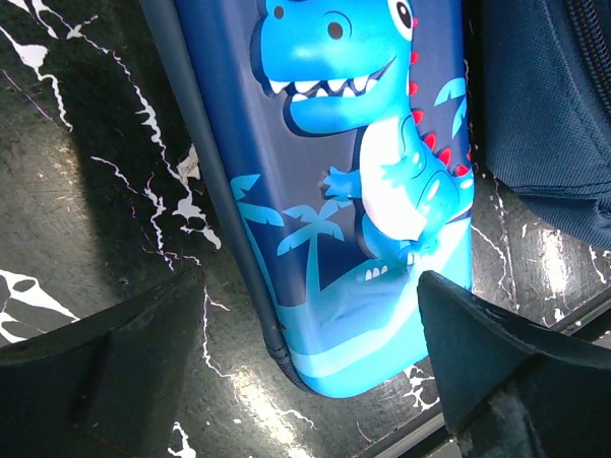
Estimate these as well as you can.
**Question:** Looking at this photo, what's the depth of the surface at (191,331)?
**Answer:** The surface at (191,331) lies at roughly 14 cm from the camera.

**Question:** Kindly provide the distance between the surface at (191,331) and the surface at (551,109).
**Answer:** The direct distance between the surface at (191,331) and the surface at (551,109) works out to 15 cm.

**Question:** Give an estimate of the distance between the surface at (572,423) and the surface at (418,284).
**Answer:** The surface at (572,423) and the surface at (418,284) are 9 cm apart.

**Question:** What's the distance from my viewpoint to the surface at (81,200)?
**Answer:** The distance from the camera to the surface at (81,200) comes out to 15 cm.

